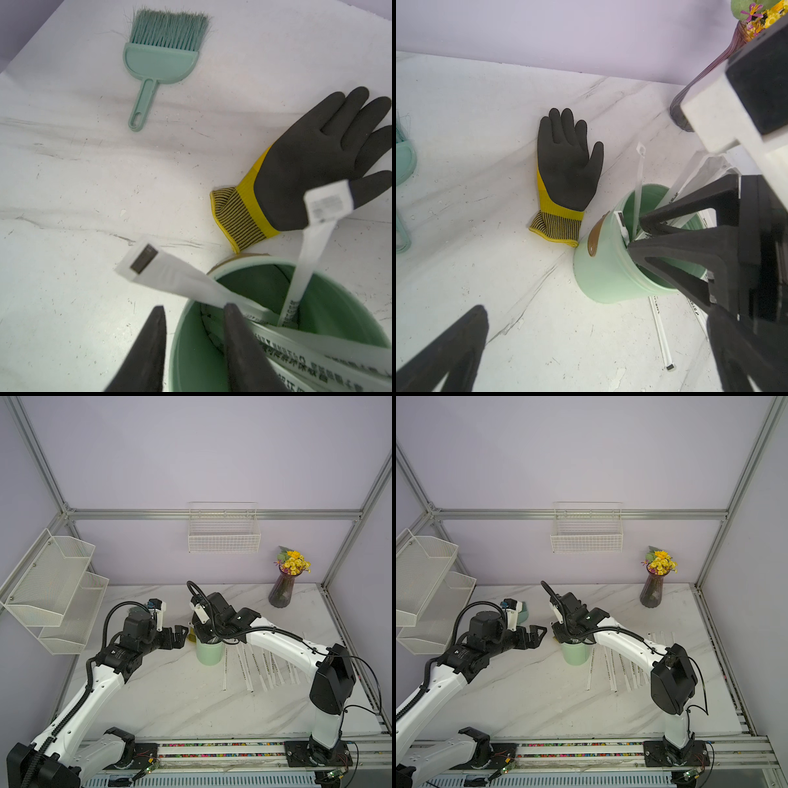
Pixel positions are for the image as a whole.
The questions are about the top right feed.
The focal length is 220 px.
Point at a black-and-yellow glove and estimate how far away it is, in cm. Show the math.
Position in the image: (567, 169)
Opposite edges: (561, 242), (573, 115)
Size in the image = sqrt((573 - 561)^2 + (242 - 115)^2) = 128 px
Real size ≈ 22.7 cm
Distance = focal length * real size / size in the image = 220 * 22.7 / 128 = 39.0 cm
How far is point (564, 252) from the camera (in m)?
0.329
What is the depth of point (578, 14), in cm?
43.0
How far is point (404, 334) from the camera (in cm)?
23.1
